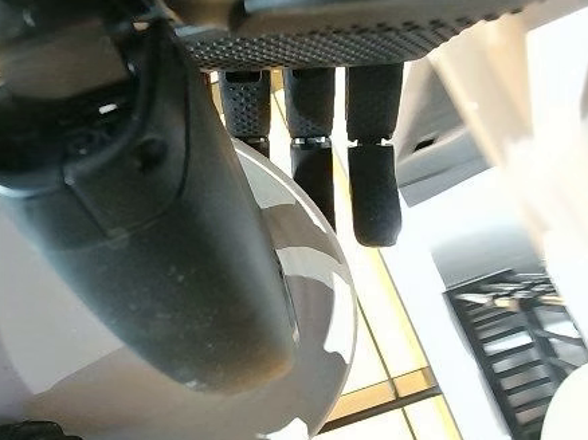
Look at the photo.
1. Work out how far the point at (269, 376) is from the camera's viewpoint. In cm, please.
About 9.2 centimeters.
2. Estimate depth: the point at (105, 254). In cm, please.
Depth: 5.6 centimeters.
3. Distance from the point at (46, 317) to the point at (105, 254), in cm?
~10.0 centimeters
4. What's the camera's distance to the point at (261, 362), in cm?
Close to 8.7 centimeters.
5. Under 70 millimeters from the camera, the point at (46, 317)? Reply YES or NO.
NO
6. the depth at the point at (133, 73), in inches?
Approximately 1.9 inches.
